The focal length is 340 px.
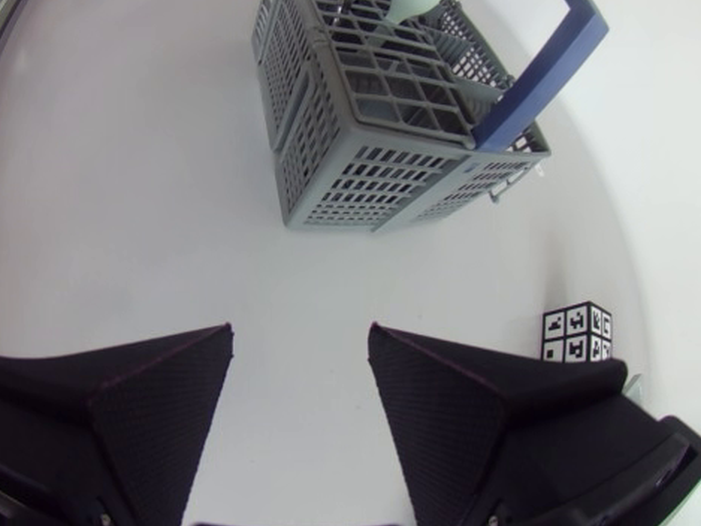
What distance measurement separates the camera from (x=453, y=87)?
15.1cm

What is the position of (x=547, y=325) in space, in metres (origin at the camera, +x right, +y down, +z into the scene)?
(0.204, 0.065, 0.303)

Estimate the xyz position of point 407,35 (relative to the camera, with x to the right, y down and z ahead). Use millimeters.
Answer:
(36, -127, 159)

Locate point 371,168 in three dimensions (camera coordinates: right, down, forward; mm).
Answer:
(11, -45, 157)

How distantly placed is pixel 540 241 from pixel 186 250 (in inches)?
13.96

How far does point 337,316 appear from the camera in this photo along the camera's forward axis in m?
0.22

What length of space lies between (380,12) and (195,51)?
0.603ft

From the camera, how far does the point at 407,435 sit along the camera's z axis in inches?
3.27

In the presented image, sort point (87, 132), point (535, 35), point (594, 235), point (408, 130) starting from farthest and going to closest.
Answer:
point (535, 35)
point (594, 235)
point (87, 132)
point (408, 130)

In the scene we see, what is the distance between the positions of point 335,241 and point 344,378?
3.72 inches

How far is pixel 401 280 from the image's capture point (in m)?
0.25

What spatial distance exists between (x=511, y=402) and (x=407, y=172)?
0.14 m

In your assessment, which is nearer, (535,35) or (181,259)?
(181,259)

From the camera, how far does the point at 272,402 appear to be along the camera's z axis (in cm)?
19.1

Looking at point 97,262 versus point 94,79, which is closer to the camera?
point 97,262

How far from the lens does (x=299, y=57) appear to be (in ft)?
0.53

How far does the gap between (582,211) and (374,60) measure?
17.65 inches

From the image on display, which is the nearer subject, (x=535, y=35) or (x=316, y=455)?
(x=316, y=455)

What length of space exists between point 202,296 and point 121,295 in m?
0.05

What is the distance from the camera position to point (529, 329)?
0.30 meters

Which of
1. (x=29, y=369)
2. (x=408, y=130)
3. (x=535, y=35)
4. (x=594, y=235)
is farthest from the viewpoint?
(x=535, y=35)

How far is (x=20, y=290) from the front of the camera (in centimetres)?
13.8

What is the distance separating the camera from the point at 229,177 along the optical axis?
0.22 m
